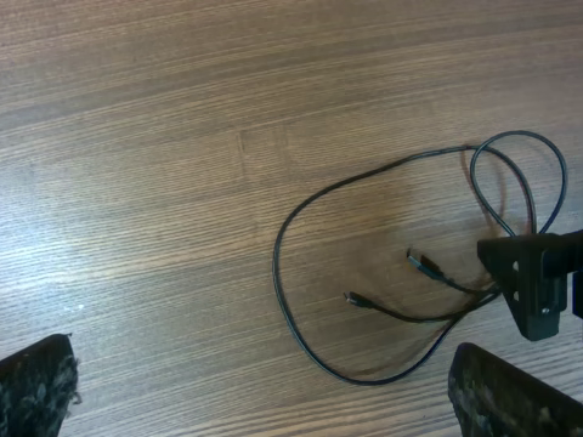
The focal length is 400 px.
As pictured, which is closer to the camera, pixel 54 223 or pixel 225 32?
pixel 54 223

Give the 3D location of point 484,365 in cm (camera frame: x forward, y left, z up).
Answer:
(8.4, -4.0, -3.1)

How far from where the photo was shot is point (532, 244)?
0.23 metres

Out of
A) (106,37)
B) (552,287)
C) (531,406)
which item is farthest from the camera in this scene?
(106,37)

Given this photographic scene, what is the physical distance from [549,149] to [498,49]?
0.334 feet

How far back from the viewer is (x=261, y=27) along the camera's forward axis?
0.34m

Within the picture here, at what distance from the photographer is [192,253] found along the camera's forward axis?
0.30 metres

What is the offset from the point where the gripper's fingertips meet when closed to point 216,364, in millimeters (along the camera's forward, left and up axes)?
(203, 51, -78)

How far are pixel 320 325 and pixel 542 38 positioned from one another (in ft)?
1.09

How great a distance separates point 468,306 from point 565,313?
8.8 cm

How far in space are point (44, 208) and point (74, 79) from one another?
107 millimetres

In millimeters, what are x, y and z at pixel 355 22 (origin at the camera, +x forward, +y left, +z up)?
(349, -56, 172)

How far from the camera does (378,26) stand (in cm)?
35.1

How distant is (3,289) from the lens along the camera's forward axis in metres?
0.28

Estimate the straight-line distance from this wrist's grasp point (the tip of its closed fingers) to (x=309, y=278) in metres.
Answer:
0.22

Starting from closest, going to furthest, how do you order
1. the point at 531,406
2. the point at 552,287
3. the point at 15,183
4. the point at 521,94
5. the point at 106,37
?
the point at 531,406, the point at 552,287, the point at 15,183, the point at 106,37, the point at 521,94

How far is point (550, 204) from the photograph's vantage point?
0.36 m

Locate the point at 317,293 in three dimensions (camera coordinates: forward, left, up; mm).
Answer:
(316, -20, -60)

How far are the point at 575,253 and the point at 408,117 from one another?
169 mm

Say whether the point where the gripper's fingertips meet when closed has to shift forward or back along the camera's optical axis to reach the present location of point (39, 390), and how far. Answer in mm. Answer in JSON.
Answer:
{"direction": "back", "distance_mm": 17}

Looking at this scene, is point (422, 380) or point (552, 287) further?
point (422, 380)

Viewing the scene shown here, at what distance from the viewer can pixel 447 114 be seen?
0.35m

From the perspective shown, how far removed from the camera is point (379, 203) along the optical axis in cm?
33.3

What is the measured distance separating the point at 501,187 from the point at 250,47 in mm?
247

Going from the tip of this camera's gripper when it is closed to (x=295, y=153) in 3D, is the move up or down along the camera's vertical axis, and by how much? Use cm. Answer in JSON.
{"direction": "up", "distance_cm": 8.8}

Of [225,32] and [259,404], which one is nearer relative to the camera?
[259,404]

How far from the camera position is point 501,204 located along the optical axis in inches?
13.75
